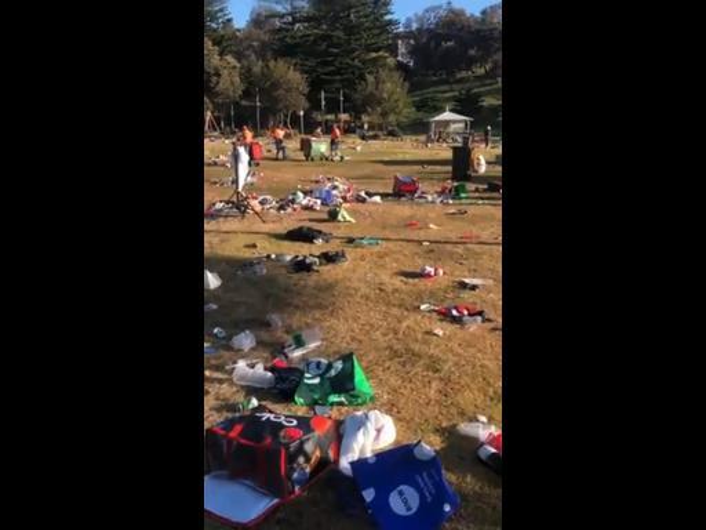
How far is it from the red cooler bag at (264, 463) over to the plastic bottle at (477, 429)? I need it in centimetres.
111.3 centimetres or so.
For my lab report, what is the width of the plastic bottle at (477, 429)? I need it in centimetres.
Just about 8.7 centimetres.
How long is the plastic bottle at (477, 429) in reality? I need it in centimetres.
around 19.3 centimetres
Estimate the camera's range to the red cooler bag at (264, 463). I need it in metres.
4.324 metres.
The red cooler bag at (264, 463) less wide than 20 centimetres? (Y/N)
N.
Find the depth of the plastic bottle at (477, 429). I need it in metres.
Depth: 4.839 metres.
